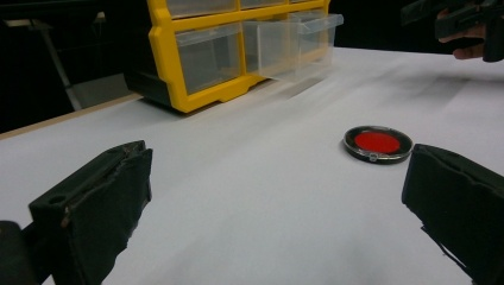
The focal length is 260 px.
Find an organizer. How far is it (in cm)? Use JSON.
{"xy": [205, 49], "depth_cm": 34.8}
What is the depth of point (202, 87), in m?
0.363
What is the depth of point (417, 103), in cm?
33.6
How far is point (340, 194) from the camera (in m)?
0.199
